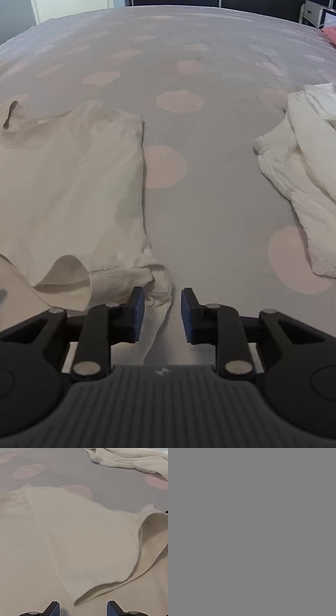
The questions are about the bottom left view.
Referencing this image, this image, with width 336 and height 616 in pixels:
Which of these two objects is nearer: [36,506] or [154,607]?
[154,607]

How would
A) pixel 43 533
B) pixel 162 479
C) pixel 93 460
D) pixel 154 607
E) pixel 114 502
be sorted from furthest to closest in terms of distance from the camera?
pixel 93 460, pixel 162 479, pixel 114 502, pixel 43 533, pixel 154 607

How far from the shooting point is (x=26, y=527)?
249 mm

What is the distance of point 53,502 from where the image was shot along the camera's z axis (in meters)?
0.28

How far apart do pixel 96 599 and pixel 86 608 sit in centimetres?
1.4

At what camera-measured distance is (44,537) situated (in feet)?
0.77

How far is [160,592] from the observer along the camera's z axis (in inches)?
6.80

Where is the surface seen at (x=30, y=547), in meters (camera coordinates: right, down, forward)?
(-0.068, 0.019, 0.224)

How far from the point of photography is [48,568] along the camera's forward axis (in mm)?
202

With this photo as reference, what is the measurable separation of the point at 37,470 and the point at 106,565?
264mm

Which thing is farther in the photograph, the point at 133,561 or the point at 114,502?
the point at 114,502

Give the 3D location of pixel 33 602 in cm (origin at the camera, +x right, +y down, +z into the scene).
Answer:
(-5.3, 7.2, 17.4)

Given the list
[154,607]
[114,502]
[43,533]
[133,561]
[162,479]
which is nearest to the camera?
[154,607]

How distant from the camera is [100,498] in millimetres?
280

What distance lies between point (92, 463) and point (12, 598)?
0.30 m

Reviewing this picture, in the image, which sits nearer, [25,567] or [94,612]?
[94,612]

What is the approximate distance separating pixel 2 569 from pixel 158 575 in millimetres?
186

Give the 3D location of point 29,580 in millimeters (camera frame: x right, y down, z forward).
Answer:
(-62, 53, 192)

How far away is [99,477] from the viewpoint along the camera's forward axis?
0.32 meters

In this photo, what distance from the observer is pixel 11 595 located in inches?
7.08

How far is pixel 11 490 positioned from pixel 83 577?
0.23m

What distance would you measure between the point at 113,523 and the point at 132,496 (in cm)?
7.2

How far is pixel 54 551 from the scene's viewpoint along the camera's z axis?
217 millimetres
